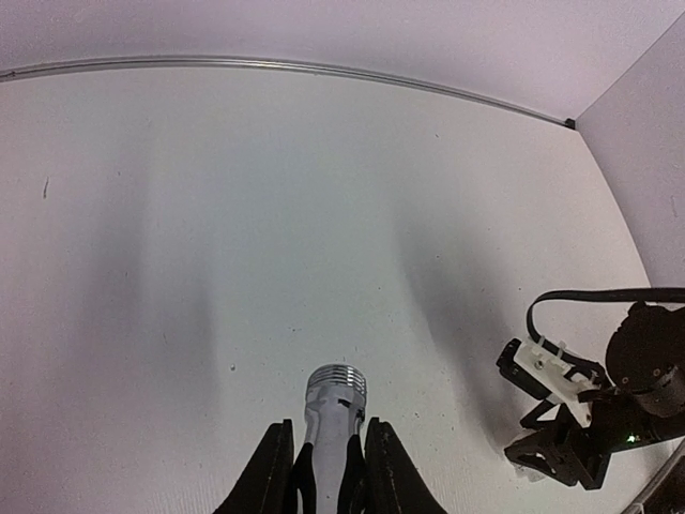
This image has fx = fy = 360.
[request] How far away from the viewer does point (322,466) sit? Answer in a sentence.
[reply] From where the picture was taken, point (322,466) is about 7.8 cm away.
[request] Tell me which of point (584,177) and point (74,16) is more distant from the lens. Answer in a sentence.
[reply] Between point (584,177) and point (74,16), the greater distance from the camera belongs to point (584,177).
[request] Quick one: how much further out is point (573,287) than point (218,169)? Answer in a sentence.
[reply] The offset in depth of point (573,287) relative to point (218,169) is 8.9 cm.
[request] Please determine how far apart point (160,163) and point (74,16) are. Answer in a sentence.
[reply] The vector from point (160,163) to point (74,16) has a length of 27.4 cm.
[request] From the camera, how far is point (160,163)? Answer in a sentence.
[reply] The depth of point (160,163) is 33.9 cm.
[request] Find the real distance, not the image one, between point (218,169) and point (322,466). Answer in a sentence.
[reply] The real-world distance between point (218,169) and point (322,466) is approximately 33.1 cm.
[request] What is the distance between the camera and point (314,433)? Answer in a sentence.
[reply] Looking through the camera, point (314,433) is about 8.8 cm away.
